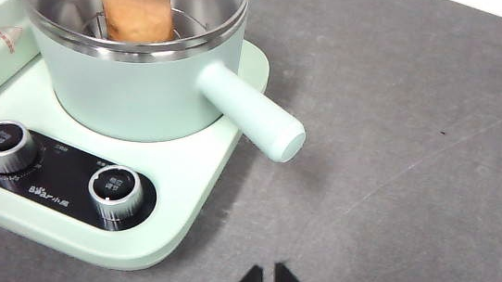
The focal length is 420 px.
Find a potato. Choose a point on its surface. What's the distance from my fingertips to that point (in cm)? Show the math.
Where the fingertips would meet: at (270, 278), depth ≈ 12.3 cm
Potato: at (136, 6), depth ≈ 29.6 cm
Ahead = object depth − fingertip depth = 29.6 − 12.3 = 17.3 cm
Right of the fingertips ≈ -9.3 cm
Down from the fingertips ≈ -15.1 cm
Straight-line distance = √(ahead² + right² + down²) = √(17.3² + (-9.3)² + (-15.1)²) = 24.8 cm
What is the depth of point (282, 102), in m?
0.457
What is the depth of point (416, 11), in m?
0.602
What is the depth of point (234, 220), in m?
0.365
